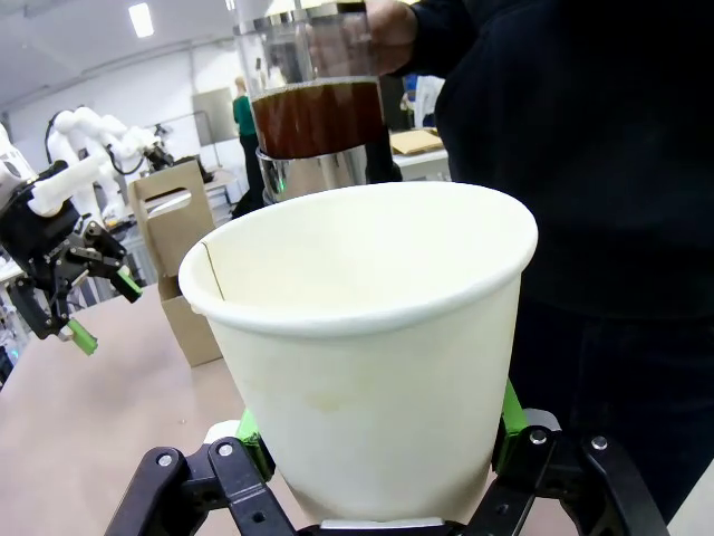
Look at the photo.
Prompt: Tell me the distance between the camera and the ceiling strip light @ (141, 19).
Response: I'd say 3.28 meters.

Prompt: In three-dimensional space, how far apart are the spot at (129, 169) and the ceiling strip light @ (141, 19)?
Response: That's roughly 2.84 meters.

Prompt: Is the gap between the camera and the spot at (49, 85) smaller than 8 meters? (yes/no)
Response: Yes

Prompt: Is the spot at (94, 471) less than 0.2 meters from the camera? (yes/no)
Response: No

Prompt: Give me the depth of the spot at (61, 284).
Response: Depth: 0.32 meters.

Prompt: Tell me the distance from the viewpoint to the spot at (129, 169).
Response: 1.85 meters or so.

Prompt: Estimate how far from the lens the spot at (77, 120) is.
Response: The camera is 1.55 meters from the spot at (77, 120).

